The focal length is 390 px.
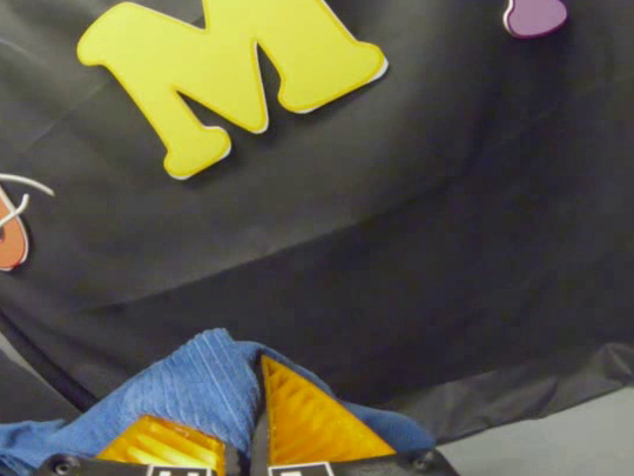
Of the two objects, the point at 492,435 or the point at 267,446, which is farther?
the point at 492,435

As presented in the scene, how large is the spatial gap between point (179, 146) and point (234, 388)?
17.85 inches

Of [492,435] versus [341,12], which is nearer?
[341,12]

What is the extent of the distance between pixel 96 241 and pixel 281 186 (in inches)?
13.76

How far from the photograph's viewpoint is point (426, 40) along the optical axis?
400 millimetres

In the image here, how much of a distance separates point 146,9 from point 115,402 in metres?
0.516

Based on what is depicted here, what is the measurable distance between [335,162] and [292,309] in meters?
0.290

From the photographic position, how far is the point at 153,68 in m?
0.420

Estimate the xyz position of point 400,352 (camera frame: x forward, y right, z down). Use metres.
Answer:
(0.680, 0.168, 0.245)

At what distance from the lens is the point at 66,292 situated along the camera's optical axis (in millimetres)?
634

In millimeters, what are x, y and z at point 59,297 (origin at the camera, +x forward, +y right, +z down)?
(642, -530, 155)

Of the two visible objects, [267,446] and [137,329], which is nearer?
[267,446]

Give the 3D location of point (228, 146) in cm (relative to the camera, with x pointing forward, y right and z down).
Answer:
(48.3, -11.8, -14.1)

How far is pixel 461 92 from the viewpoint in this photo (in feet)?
1.424

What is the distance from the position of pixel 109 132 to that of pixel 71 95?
0.325 ft

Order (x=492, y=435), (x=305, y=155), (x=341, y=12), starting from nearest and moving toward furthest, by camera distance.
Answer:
(x=341, y=12) → (x=305, y=155) → (x=492, y=435)

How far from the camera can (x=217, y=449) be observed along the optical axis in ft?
0.279

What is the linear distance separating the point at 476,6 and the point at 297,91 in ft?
0.928

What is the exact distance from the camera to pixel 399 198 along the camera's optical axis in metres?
0.515

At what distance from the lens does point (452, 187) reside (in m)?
0.507

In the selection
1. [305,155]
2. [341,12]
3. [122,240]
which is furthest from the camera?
[122,240]

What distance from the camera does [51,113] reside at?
0.457m

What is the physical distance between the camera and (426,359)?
694 millimetres
